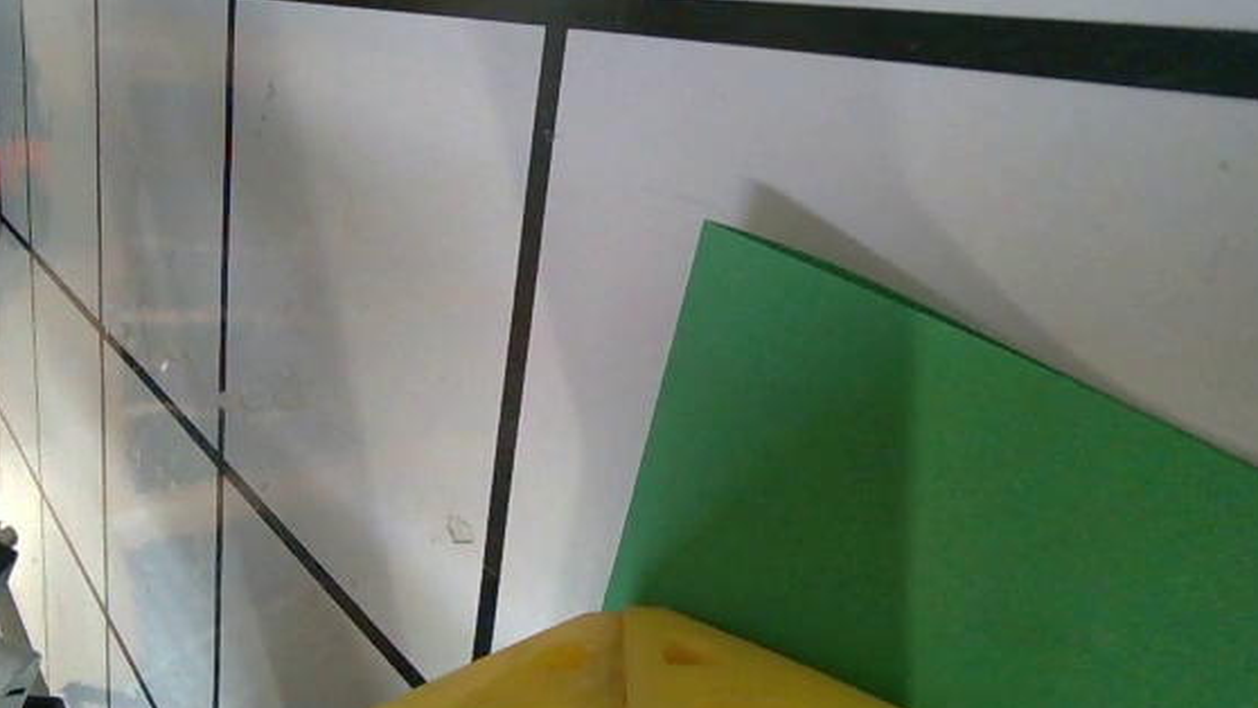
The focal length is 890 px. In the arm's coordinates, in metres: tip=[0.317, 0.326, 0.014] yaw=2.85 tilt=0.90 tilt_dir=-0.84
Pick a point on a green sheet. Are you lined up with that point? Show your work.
Green sheet: at (882, 497)
Spot straight below the gripper: (659, 646)
Offset right in the image ≈ 0.029 m
Offset up in the image ≈ 0.021 m
Image right, in the arm's axes = (cos(yaw), sin(yaw)) = (cos(2.85), sin(2.85)) = (-0.958, 0.287)
Image up, in the arm's axes = (-sin(yaw), cos(yaw)) = (-0.287, -0.958)
Move = offset right · image right + offset up · image up = 0.029 · (-0.958, 0.287) + 0.021 · (-0.287, -0.958) = (-0.034, -0.012) m
Target = tip + move = (0.317, 0.326) + (-0.034, -0.012) = (0.283, 0.314) m
Distance to move = √((-0.034)² + (-0.012)²) = 0.036 m
Lined up (within 0.02 m)? 0.036 ≥ 0.02, so no
